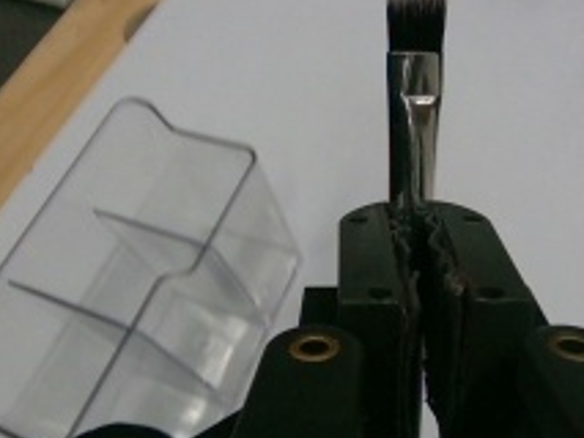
> Please tell me the depth of the point at (x=12, y=236) as seen from the camera. Round it. Spell it out.
thirty-six centimetres
> The point at (x=522, y=195) and the point at (x=168, y=245): which of them is farther from the lens?
the point at (x=522, y=195)
> What is the direct line distance between the point at (x=149, y=135) and the point at (x=300, y=370)? Round it. Spell it out.
twenty-one centimetres
> the camera and the point at (x=149, y=135) more than 50 centimetres apart?
no
> In terms of distance from the camera, by what margin does the point at (x=6, y=417) exceed the point at (x=300, y=370)? Round it. Spell it out.
fourteen centimetres
> Along the viewing direction, how far away is the point at (x=152, y=381)? Round it. Spell it out.
twenty-one centimetres
> I'd like to know the distance between the point at (x=152, y=381) and the point at (x=168, y=245). Round it. Spell it out.
six centimetres
